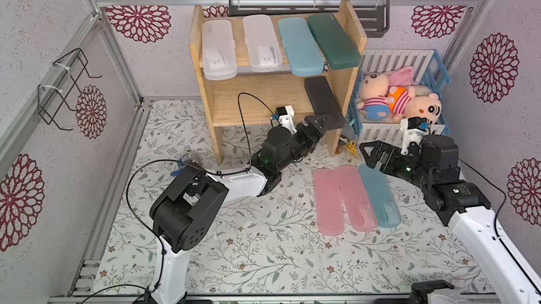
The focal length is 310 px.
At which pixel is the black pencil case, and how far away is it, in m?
(328, 114), 0.837 m
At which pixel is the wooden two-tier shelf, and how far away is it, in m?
(348, 16), 0.773 m
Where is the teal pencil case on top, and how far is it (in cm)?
(305, 59), 70.3 cm
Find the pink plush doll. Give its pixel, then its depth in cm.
(376, 99), 105.4 cm
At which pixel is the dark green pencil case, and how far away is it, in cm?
(339, 52), 71.3 cm
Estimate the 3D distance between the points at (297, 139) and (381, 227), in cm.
38.4
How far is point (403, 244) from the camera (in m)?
0.873
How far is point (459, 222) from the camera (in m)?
0.525
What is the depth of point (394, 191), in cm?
97.8
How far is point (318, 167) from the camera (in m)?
1.035
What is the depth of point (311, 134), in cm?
77.8
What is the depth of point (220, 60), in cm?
69.3
